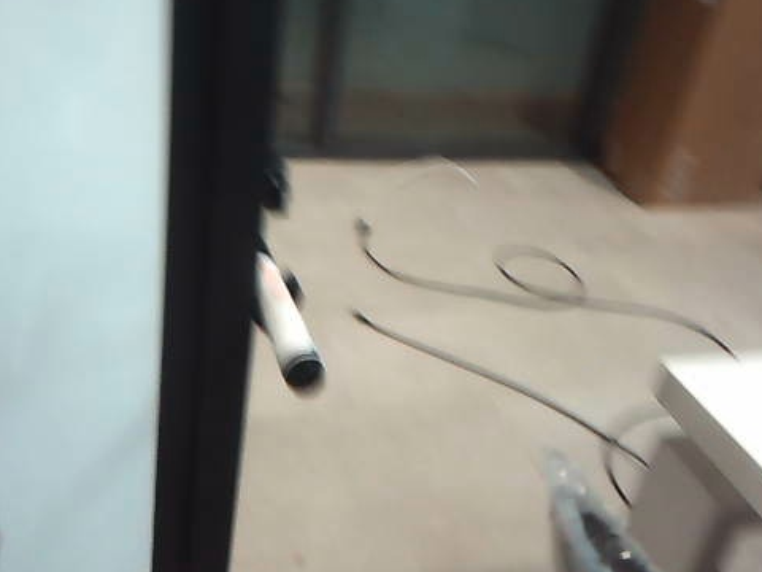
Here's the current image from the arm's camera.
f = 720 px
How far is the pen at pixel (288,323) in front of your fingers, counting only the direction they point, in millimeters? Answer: 155 mm ahead.
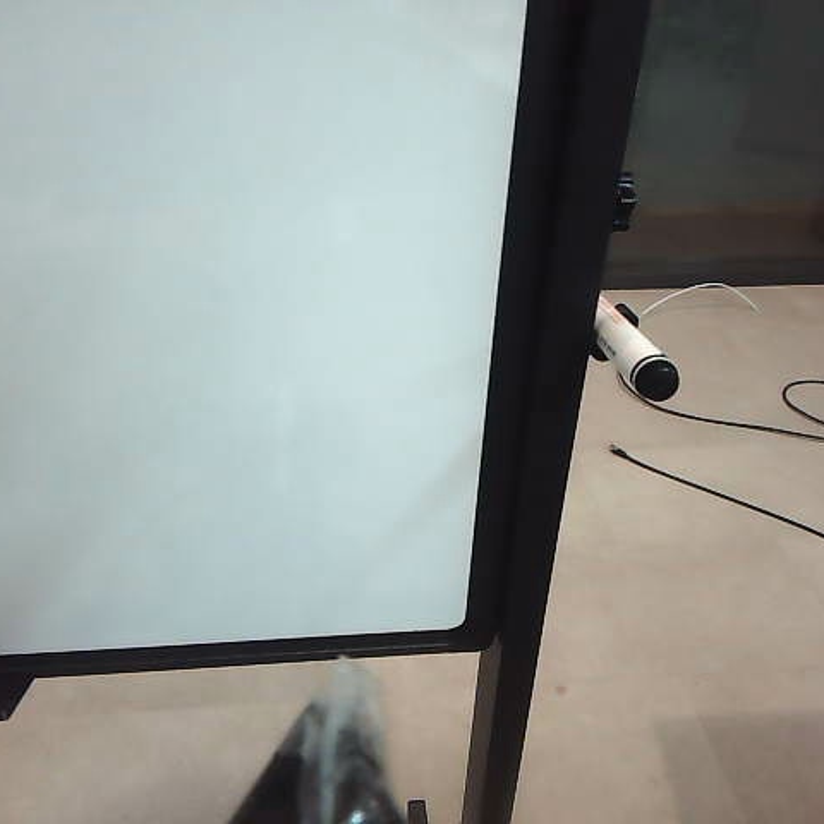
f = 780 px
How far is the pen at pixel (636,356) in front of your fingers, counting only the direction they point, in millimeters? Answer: 184 mm ahead.
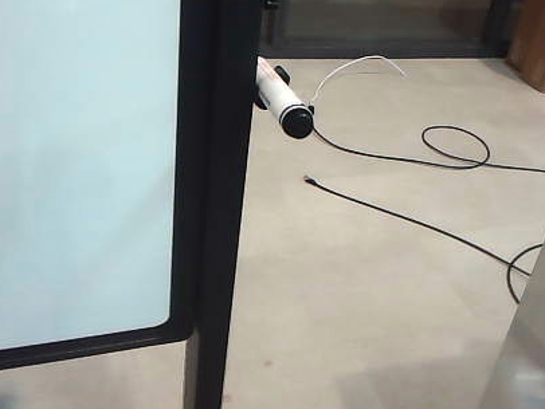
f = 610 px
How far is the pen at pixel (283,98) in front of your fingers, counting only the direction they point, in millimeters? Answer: 202 mm ahead.
